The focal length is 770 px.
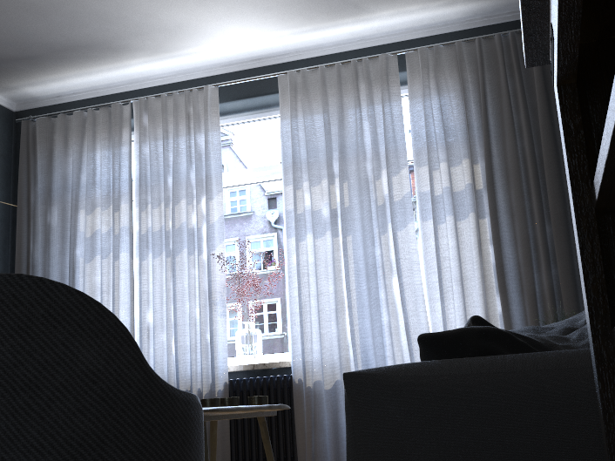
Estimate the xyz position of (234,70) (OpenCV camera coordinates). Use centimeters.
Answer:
(-53, -116, 563)

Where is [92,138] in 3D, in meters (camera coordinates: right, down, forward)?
(-1.56, -0.67, 5.68)

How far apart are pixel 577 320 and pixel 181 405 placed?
1.05 meters

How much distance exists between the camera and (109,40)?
520 centimetres

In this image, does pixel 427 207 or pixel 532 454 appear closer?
pixel 532 454

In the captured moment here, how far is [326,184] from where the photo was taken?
508 cm

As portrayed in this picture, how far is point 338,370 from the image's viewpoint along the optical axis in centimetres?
480

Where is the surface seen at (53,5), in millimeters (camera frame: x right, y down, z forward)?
(-1535, -1360, 4739)

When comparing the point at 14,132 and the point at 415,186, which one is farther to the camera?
the point at 14,132

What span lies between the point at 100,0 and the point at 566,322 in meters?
3.71

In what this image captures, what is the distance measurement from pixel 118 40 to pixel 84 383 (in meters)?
4.11

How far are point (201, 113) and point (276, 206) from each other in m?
0.84

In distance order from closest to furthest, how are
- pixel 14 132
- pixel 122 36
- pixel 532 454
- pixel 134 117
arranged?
pixel 532 454
pixel 122 36
pixel 134 117
pixel 14 132

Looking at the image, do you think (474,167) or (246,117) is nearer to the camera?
(474,167)

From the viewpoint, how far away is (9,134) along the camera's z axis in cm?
607

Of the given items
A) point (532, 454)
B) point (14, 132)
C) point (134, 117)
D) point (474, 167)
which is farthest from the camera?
point (14, 132)

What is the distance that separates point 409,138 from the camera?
17.6ft

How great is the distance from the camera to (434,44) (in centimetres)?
502

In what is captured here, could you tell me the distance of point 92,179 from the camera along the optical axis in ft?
18.4

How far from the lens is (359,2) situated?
192 inches

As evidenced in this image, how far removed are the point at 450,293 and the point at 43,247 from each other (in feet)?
9.63

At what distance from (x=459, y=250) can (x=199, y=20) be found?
221cm

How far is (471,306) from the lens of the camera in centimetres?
459
